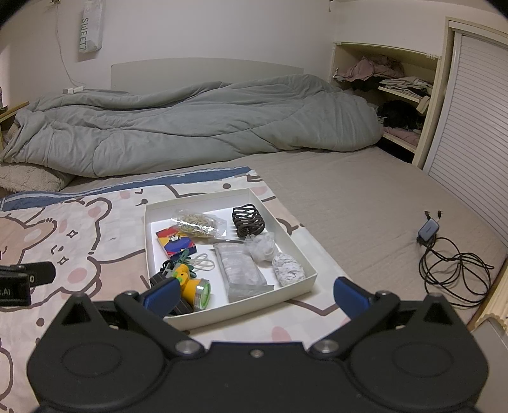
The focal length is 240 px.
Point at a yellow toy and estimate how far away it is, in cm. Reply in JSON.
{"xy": [194, 290], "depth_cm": 34.0}
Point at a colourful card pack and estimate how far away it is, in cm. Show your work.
Position in the image: (171, 238)
Endpoints: (162, 247), (189, 237)
Apparent size = √((189 − 162)² + (247 − 237)²) = 29 px
Actual size ≈ 5.9 cm
Depth = focal length × actual size ÷ apparent size = 240 × 5.9 ÷ 29 = 48.8 cm
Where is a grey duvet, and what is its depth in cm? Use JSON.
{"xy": [92, 134], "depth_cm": 68.1}
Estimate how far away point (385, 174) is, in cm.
92.0
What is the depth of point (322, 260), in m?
0.461
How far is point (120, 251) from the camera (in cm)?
44.4
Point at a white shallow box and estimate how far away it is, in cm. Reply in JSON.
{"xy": [219, 204], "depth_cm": 59.7}
